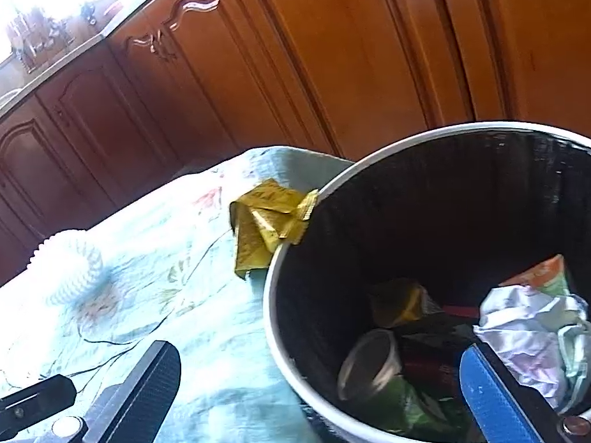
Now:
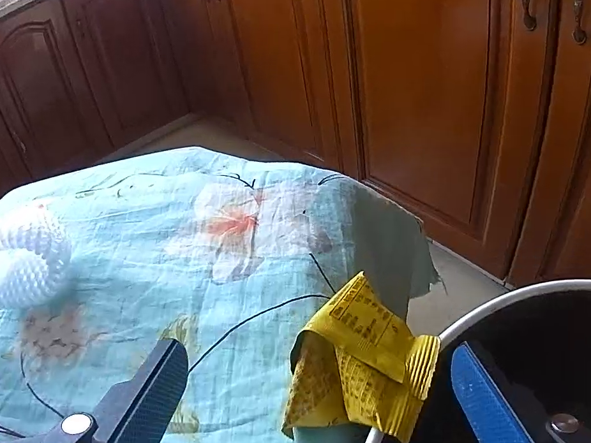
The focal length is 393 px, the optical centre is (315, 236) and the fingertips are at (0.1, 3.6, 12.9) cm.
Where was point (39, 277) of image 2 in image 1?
[82, 272]
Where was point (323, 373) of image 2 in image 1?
[251, 230]
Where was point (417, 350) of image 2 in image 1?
[304, 200]
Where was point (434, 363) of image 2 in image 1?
[314, 202]
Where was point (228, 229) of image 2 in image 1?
[203, 199]
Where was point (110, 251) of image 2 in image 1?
[129, 245]
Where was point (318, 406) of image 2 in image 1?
[255, 253]
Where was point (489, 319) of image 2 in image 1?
[364, 173]
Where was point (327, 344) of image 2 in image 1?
[247, 212]
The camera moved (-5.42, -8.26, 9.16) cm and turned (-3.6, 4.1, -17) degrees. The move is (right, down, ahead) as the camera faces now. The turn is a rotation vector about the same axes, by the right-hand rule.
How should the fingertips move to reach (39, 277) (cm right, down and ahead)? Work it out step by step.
Same point in image 1: (82, 272)
Lens distortion: too large to triangulate
Estimated depth ≈ 21.4 cm
Right of the camera ≈ -18.5 cm
Down from the camera ≈ 2.7 cm
Offset = (right, down, depth) - fingertips = (-18.5, 2.7, 21.4) - (0.1, 3.6, 12.9) = (-18.6, -0.9, 8.5) cm
If I closed now, would that point be between the fingertips? no
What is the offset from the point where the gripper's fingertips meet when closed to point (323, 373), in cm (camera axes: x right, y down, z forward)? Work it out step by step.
Same point in image 1: (251, 230)
Lens distortion: small
Corrected for the turn = (251, 230) rotated by (3.6, -4.1, 17) degrees = (230, 182)
Shift in y = 182 - 373 = -191 px
Pixels from centre = 182 - 236 = -54 px
Depth = (focal length × move down - pixels from centre × move ahead) / shift = (393 × (-8.26) - (-54) × 9.16) / (-191) = (-3246.18 - (-494.64)) / (-191) = -2751.54 / (-191) = 14.4 cm
Right of the camera ≈ 0.3 cm
Down from the camera ≈ 5.3 cm
Offset = (right, down, depth) - fingertips = (0.3, 5.3, 14.4) - (0.1, 3.6, 12.9) = (0.2, 1.7, 1.5) cm
If I closed now, would that point be between the fingertips? no
